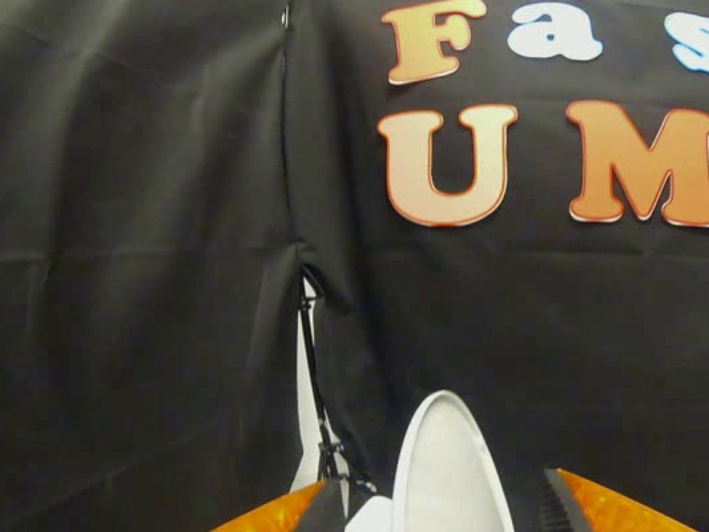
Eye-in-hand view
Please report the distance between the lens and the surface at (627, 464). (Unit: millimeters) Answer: 909 mm
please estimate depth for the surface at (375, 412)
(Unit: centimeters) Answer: 134.4 cm
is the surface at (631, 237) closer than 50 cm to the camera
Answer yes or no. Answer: no
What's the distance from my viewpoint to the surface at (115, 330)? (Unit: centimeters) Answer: 71.1 cm
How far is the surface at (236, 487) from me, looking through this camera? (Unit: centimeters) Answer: 91.1 cm
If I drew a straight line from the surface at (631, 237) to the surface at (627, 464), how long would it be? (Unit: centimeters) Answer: 72.8 cm
